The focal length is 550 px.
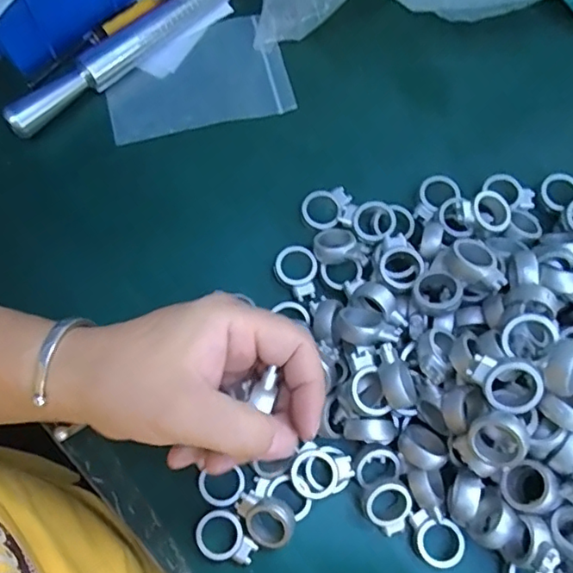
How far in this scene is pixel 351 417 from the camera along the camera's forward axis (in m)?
0.301

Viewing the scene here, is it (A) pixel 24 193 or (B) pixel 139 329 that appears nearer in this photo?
(B) pixel 139 329

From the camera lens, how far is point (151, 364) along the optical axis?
21.7 cm

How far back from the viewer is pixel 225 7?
0.410m

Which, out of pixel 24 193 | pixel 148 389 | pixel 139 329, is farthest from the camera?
pixel 24 193

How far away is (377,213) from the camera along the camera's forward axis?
354 millimetres

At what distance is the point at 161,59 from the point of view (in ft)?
1.302

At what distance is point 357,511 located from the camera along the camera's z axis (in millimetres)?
307

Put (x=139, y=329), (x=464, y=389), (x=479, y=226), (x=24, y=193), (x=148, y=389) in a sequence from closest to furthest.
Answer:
(x=148, y=389) → (x=139, y=329) → (x=464, y=389) → (x=479, y=226) → (x=24, y=193)

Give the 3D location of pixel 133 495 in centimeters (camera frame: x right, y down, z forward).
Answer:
(-8.8, 12.1, 30.3)

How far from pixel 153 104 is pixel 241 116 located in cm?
6.1

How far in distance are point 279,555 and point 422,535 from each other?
80 millimetres

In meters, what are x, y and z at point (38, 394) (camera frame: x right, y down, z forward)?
(-0.104, 0.045, 0.222)

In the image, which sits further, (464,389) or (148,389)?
(464,389)

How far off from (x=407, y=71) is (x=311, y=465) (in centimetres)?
26.6

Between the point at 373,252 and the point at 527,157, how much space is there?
0.422 ft

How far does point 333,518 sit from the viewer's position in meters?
0.305

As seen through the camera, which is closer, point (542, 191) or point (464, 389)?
point (464, 389)

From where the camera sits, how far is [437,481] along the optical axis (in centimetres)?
30.1

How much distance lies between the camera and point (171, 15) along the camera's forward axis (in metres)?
0.385

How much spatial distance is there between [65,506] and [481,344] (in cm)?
25.7

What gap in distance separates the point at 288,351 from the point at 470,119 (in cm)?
23.5

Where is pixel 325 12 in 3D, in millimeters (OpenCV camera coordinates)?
(25, -179, 381)
